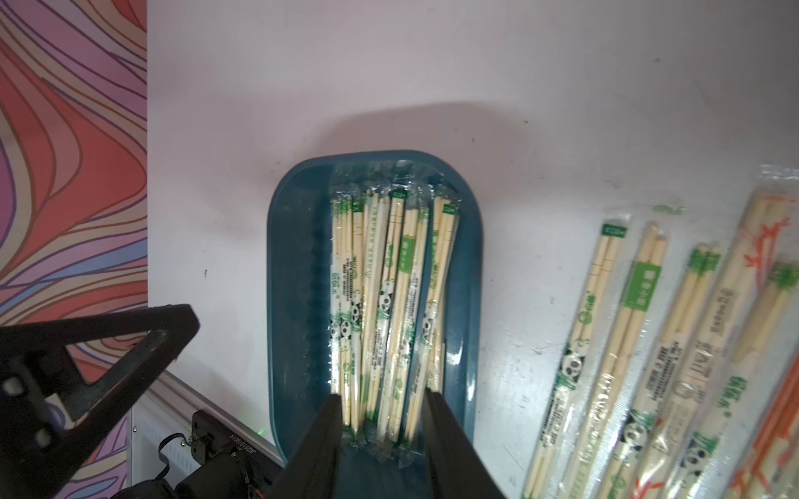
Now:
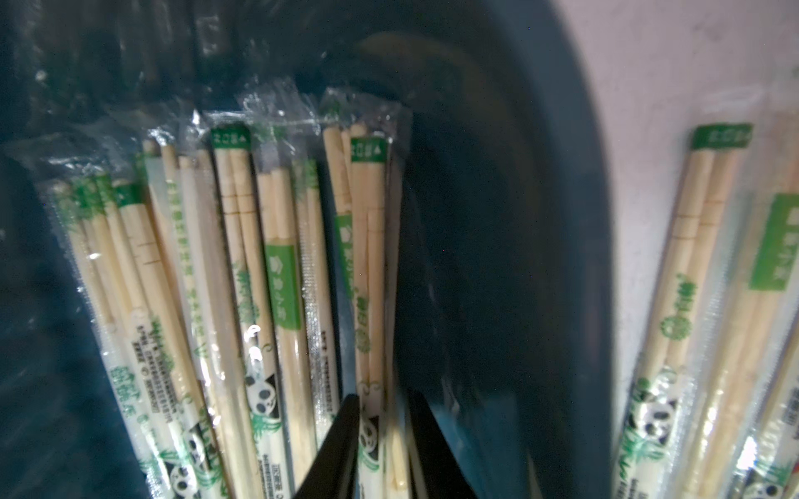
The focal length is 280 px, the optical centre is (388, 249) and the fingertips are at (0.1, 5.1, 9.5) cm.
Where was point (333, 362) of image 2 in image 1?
[418, 293]
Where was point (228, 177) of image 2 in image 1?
[395, 208]
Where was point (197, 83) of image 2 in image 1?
[392, 173]
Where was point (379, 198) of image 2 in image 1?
[451, 228]
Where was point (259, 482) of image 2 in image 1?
[373, 343]
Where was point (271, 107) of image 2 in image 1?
[416, 186]
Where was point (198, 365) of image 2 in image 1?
[364, 280]
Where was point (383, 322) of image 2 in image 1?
[443, 276]
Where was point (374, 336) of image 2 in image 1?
[438, 282]
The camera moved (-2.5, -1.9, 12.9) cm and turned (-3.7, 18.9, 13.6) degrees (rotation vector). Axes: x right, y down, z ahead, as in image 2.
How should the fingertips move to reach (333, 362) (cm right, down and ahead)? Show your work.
In image 1: (418, 293)
Lens distortion: small
Without the rotation = (418, 293) rotated by (3.7, -18.9, -13.6) degrees = (333, 278)
Shift in y = 278 - 362 = -84 px
Pixels from centre = 278 - 249 = 29 px
Depth = (focal length · move down - pixels from centre · move ahead) / shift = (280 · (-1.9) - 29 · 12.9) / (-84) = (-532 - 374.1) / (-84) = -906.1 / (-84) = 10.8 cm
Right of the camera ≈ -2.1 cm
Down from the camera ≈ 4.1 cm
From the fingertips = (right, down, depth) - fingertips = (-2.1, 4.1, 10.8) - (0.1, 5.1, 9.5) = (-2.2, -1.0, 1.3) cm
Between the fingers? no
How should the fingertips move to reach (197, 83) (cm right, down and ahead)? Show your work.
In image 1: (392, 173)
Lens distortion: small
Without the rotation = (392, 173) rotated by (3.7, -18.9, -13.6) degrees = (274, 161)
Shift in y = 161 - 83 = 78 px
Pixels from centre = 161 - 249 = -88 px
Depth = (focal length · move down - pixels from centre · move ahead) / shift = (280 · (-1.9) - (-88) · 12.9) / 78 = (-532 - (-1135.2)) / 78 = 603.2 / 78 = 7.7 cm
Right of the camera ≈ -5.2 cm
Down from the camera ≈ -4.3 cm
From the fingertips = (right, down, depth) - fingertips = (-5.2, -4.3, 7.7) - (0.1, 5.1, 9.5) = (-5.3, -9.4, -1.8) cm
Between the fingers? no
